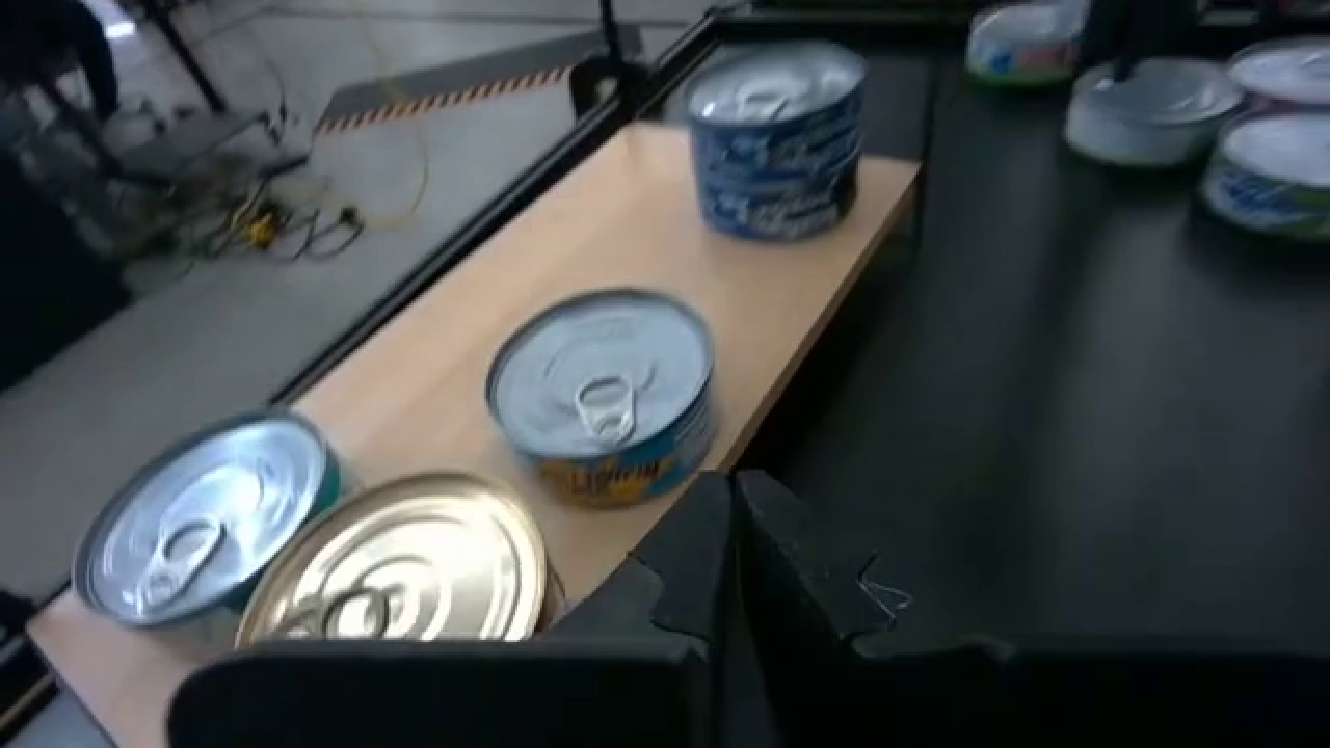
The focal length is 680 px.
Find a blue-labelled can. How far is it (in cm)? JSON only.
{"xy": [778, 100], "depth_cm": 30.6}
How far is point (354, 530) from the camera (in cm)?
22.4
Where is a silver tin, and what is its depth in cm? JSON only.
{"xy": [1277, 69], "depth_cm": 39.6}
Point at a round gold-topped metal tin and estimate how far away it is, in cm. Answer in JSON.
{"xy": [418, 564], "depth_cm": 21.2}
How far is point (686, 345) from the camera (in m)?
0.251
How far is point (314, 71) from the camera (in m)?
3.410
